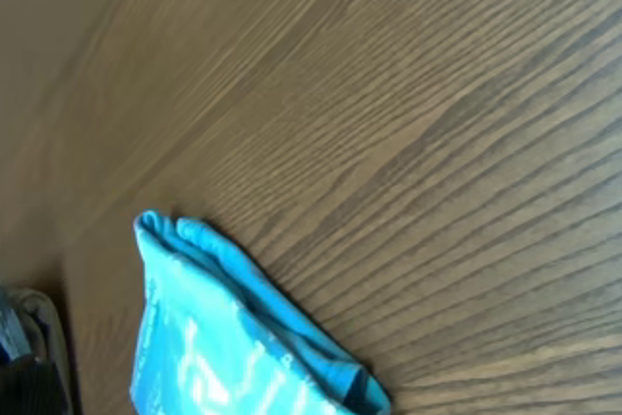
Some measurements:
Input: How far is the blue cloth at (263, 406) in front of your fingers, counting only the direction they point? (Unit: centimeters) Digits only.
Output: 20.0
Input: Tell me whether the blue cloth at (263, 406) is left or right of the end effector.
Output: left
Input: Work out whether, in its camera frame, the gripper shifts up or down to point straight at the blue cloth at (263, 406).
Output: down
